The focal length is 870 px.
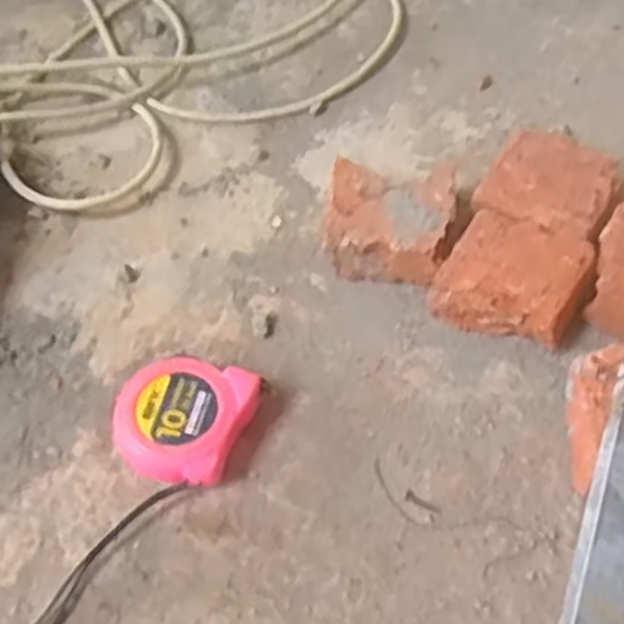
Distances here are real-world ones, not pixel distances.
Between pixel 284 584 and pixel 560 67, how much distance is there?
1.878 feet

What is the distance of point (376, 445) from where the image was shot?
63.1 cm

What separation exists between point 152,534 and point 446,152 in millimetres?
421

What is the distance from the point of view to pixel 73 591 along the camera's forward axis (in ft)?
1.903

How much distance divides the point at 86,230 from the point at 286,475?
288 mm

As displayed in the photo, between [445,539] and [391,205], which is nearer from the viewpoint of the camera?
[445,539]

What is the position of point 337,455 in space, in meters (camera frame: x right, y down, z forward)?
(0.019, 0.103, 0.627)

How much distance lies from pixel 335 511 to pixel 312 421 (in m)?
0.074

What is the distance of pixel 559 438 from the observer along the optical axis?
2.026 feet

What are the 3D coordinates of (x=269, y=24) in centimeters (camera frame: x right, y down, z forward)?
(-4.1, -29.1, 88.7)

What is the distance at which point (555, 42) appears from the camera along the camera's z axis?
34.43 inches

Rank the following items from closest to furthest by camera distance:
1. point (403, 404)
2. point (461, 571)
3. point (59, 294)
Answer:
point (461, 571)
point (403, 404)
point (59, 294)

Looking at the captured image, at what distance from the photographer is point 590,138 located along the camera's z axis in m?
0.793

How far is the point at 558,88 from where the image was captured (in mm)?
837

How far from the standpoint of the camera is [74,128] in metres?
0.831

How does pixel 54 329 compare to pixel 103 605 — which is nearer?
pixel 103 605

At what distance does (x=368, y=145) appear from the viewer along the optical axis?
2.632 ft

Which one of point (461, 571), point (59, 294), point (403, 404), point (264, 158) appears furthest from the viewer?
point (264, 158)

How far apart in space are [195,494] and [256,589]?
3.13 inches

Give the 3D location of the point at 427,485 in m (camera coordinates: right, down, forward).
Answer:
(0.082, 0.122, 0.606)

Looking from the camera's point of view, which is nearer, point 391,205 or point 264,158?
point 391,205

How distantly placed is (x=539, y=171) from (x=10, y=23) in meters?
0.567

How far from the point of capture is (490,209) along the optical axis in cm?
68.6
